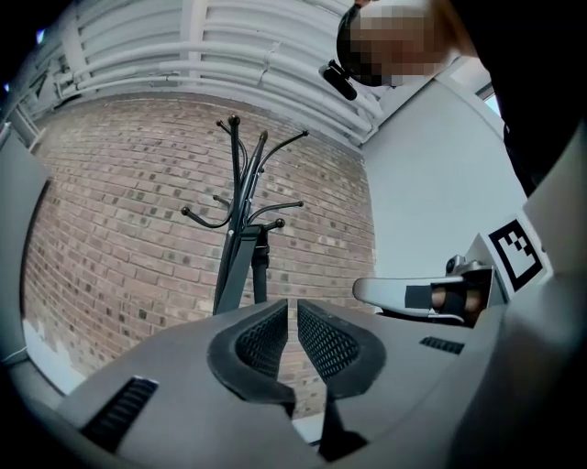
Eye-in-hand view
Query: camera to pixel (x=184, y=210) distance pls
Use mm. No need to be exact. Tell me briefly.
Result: Close to 271 mm.
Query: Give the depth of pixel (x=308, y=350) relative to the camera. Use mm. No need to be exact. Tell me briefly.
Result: Somewhere near 86 mm.
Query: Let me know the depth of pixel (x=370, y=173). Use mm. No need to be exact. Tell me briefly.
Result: 1154 mm, roughly.
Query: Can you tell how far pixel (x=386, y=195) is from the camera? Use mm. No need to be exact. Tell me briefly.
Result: Around 965 mm.
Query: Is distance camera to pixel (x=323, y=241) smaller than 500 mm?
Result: No
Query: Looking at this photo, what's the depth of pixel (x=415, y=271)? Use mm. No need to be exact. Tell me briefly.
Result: Maybe 664 mm.
